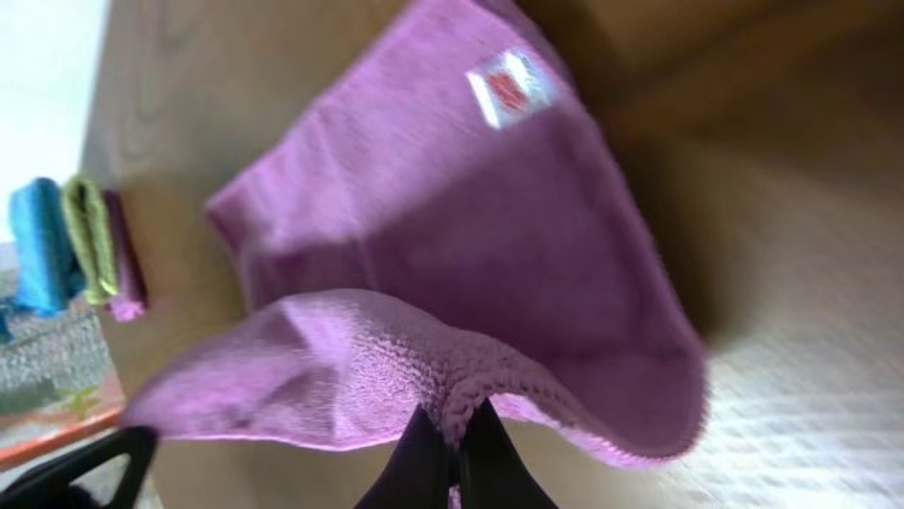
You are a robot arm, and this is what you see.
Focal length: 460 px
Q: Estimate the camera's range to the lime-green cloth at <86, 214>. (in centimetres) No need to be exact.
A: 53
